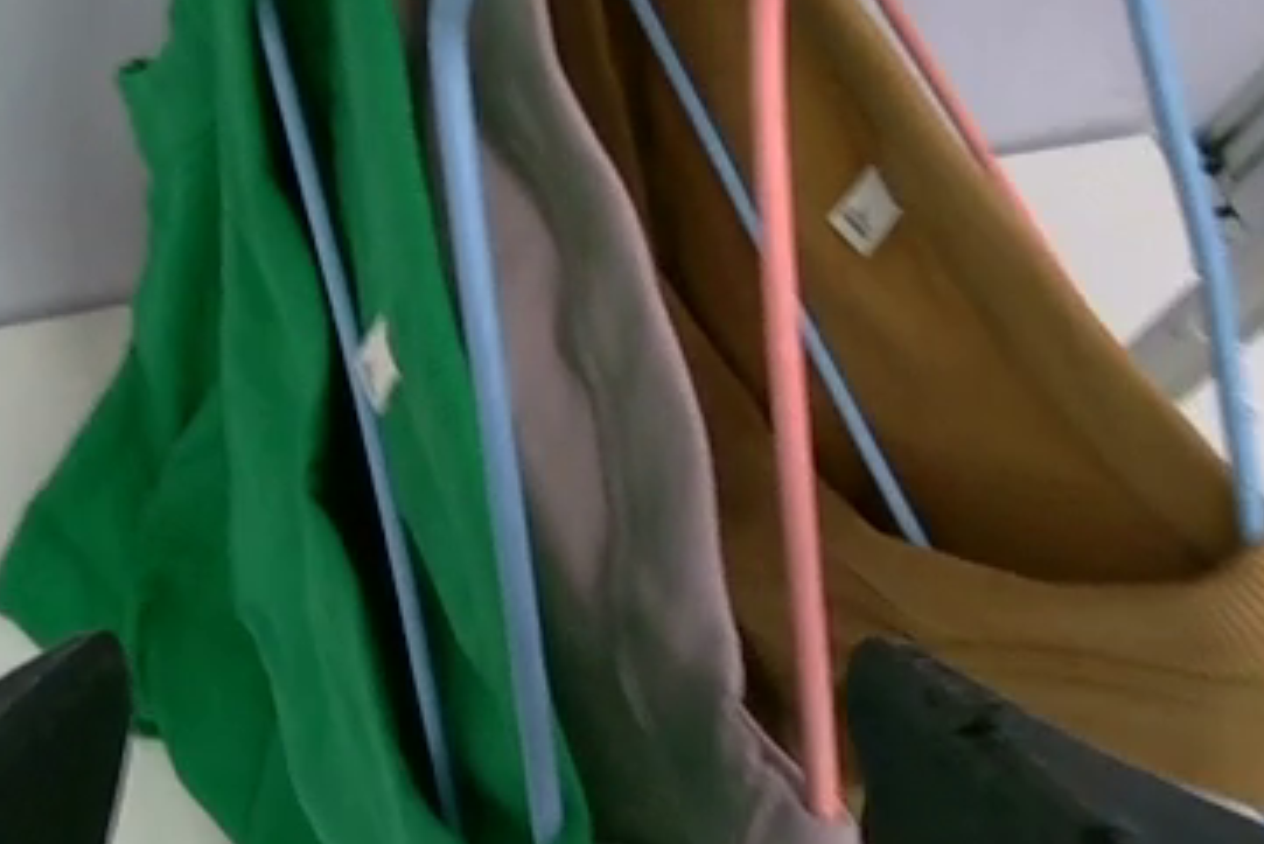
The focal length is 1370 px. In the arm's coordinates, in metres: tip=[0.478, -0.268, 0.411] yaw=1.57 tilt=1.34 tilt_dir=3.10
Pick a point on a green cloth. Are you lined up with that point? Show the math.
Green cloth: at (204, 509)
Spot straight below the gripper: (409, 833)
Error right in the image ≈ -0.050 m
Error up in the image ≈ 0.177 m
Image right, in the arm's axes = (cos(yaw), sin(yaw)) = (cos(1.57), sin(1.57)) = (0.001, 1.000)
Image up, in the arm's axes = (-sin(yaw), cos(yaw)) = (-1.000, 0.001)
Move = error right * image right + error up * image up = -0.050 * (0.001, 1.000) + 0.177 * (-1.000, 0.001) = (-0.177, -0.050) m
Goal = tip + move = (0.478, -0.268) + (-0.177, -0.050) = (0.301, -0.318) m
Distance to move = sqrt((-0.177)^2 + (-0.050)^2) = 0.184 m
Lined up (within 0.02 m)? 0.184 >= 0.02, so no
